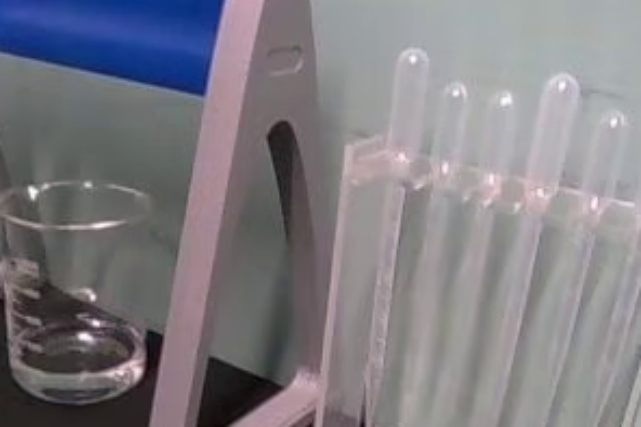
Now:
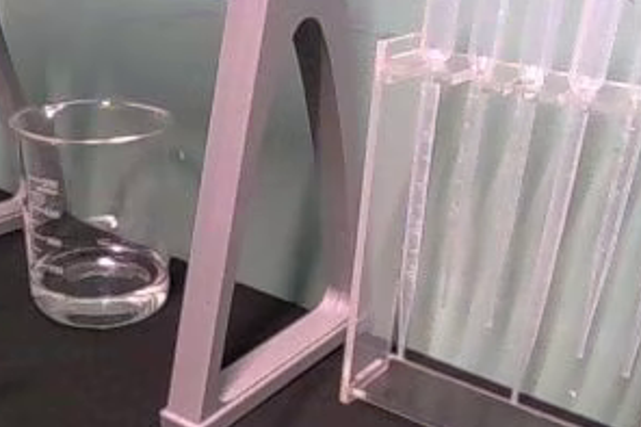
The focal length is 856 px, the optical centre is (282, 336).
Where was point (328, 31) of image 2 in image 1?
[299, 133]
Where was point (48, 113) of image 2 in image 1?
[32, 194]
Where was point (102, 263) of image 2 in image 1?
[81, 338]
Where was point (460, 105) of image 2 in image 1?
[423, 206]
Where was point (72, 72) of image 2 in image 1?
[56, 150]
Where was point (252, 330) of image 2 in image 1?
[224, 408]
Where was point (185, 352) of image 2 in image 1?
out of view
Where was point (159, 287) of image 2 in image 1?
[135, 362]
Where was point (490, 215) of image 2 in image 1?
[454, 305]
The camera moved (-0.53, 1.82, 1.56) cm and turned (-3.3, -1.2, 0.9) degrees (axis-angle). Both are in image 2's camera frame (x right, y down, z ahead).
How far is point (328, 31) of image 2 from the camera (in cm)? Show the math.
Same point in image 1: (299, 133)
Lens distortion: small
Without the rotation = (299, 133) rotated by (3.3, 1.2, -0.9) degrees = (314, 80)
Shift in y = 80 - 31 = 49 px
Pixels from centre = 80 - 336 = -256 px
Depth = (focal length × move down - pixels from centre × move ahead) / shift = (856 × 1.82 - (-256) × 1.56) / 49 = (1557.92 - (-399.36)) / 49 = 1957.28 / 49 = 39.9 cm
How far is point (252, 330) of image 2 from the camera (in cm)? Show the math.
Same point in image 1: (224, 408)
Lens distortion: small
Without the rotation = (224, 408) rotated by (3.3, 1.2, -0.9) degrees = (243, 359)
Shift in y = 359 - 330 = 29 px
Pixels from centre = 359 - 336 = 23 px
Depth = (focal length × move down - pixels from centre × move ahead) / shift = (856 × 1.82 - 23 × 1.56) / 29 = (1557.92 - 35.88) / 29 = 1522.04 / 29 = 52.5 cm
